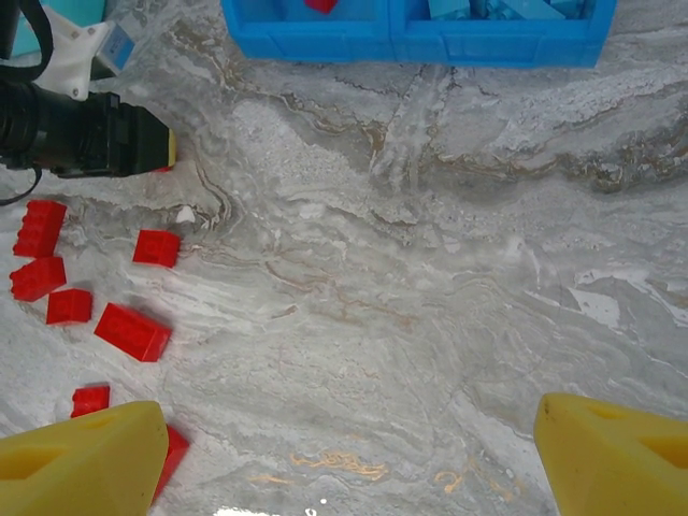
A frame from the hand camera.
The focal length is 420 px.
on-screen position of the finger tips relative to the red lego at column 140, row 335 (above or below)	below
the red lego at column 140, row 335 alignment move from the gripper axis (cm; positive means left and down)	[18.0, 14.5]
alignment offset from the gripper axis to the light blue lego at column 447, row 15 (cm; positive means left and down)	[-8.5, -10.7]
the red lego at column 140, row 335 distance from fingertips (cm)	32.9
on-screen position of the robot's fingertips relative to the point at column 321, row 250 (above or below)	below
